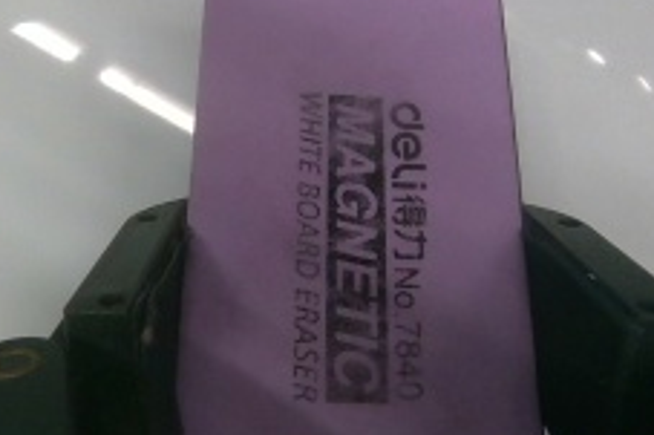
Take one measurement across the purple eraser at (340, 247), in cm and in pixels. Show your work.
Physical size ≈ 4.3 cm
Edges: (191, 247), (520, 247)
Apparent size = 520 - 191 = 329 px
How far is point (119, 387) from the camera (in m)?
0.066
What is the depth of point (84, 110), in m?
0.125
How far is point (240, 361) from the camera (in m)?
0.078
